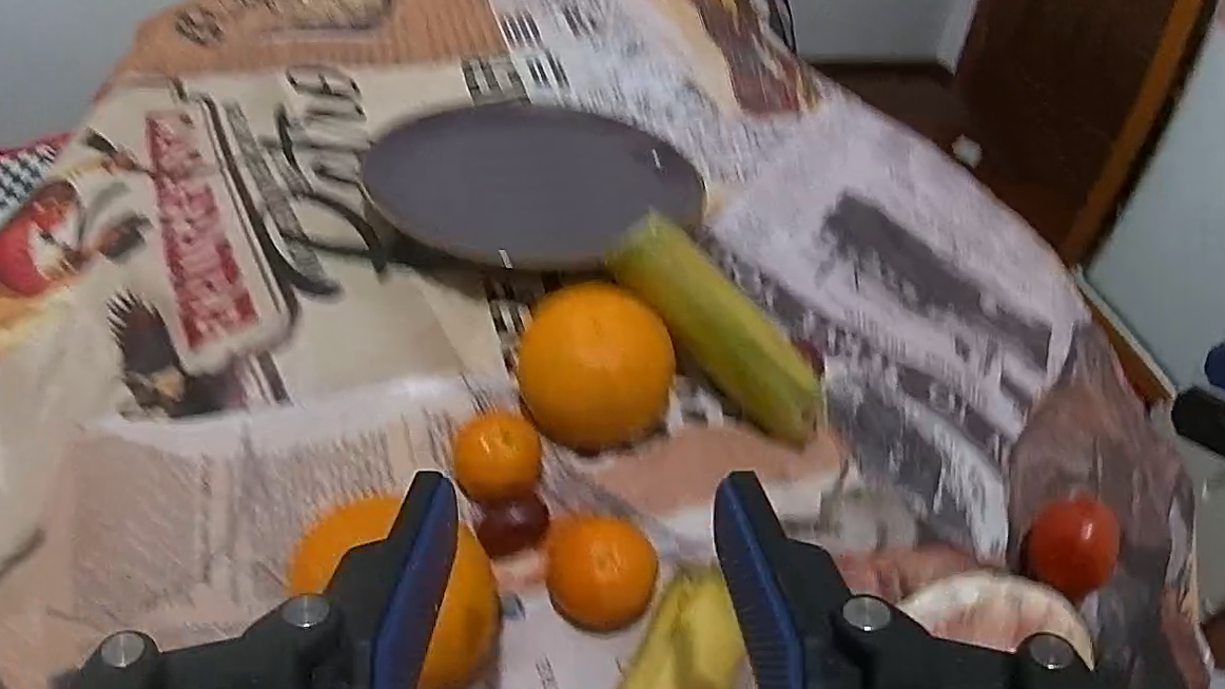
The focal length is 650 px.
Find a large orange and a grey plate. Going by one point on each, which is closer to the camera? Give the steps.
Large orange: at (595, 353), depth ≈ 24.1 cm
Grey plate: at (524, 187), depth ≈ 37.1 cm
Compare the depths: 24.1 < 37.1
Closer to the camera: large orange
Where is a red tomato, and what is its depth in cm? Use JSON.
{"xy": [1074, 535], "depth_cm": 21.8}
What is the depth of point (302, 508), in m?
0.221
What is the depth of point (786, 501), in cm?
24.9
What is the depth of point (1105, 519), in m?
0.217
